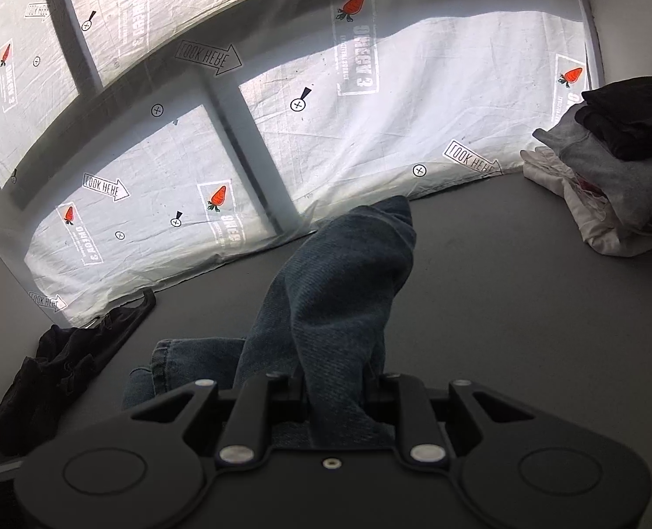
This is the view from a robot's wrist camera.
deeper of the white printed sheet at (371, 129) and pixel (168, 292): pixel (168, 292)
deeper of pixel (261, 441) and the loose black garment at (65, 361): the loose black garment at (65, 361)
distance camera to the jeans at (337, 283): 12.6cm
